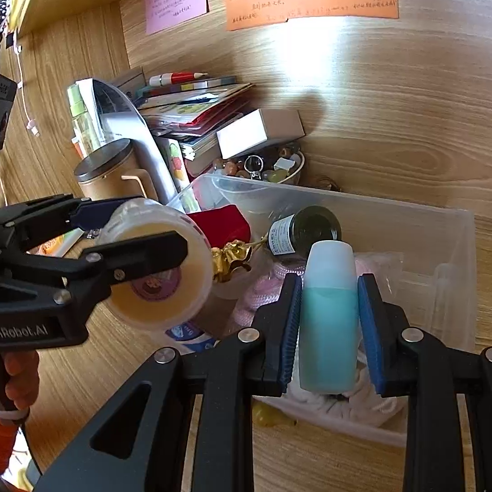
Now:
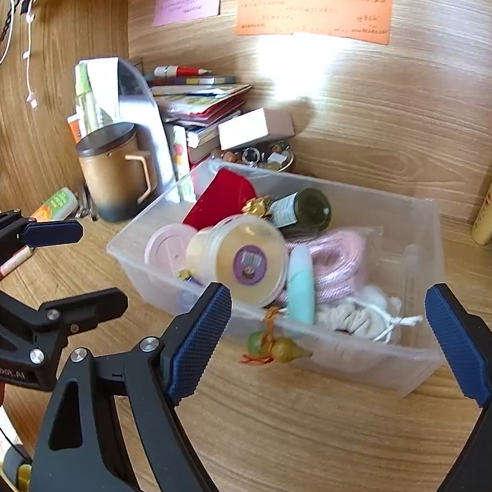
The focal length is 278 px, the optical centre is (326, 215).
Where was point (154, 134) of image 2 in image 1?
[151, 149]
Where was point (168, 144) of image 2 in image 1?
[164, 159]
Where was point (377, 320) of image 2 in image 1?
hidden
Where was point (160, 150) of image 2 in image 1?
[159, 165]
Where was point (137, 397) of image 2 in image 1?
on the gripper
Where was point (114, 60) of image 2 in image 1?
[90, 80]
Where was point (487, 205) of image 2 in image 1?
out of view
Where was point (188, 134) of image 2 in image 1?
[183, 146]
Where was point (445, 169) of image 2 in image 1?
[483, 164]
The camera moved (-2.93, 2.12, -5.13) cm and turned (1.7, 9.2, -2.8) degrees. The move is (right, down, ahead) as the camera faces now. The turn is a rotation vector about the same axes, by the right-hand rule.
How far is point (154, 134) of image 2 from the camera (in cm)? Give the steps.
Match in image 1: (151, 149)
Lens distortion: too large to triangulate
Estimated depth ~ 29.4 cm
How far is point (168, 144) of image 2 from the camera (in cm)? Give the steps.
Match in image 1: (164, 159)
Lens distortion: too large to triangulate
Estimated depth ~ 31.0 cm
